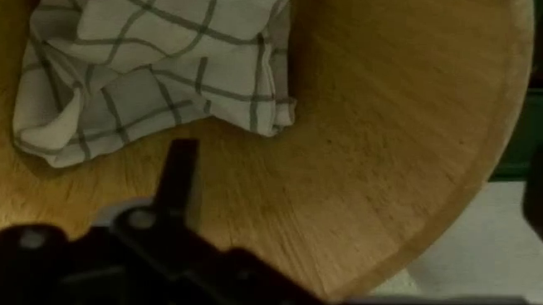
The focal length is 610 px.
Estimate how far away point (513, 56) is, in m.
0.27
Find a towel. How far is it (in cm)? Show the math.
Pixel: (159, 25)
Edge pixels: (41, 1), (289, 28)
Span in pixels = √((289 - 41)² + (28 - 1)²) = 249 px
Actual span ≈ 15.0 cm
Depth = focal length · actual span / span in pixels = 610 · 15.0 / 249 = 36.7 cm
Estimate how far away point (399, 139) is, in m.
0.34
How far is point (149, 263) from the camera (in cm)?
10.3
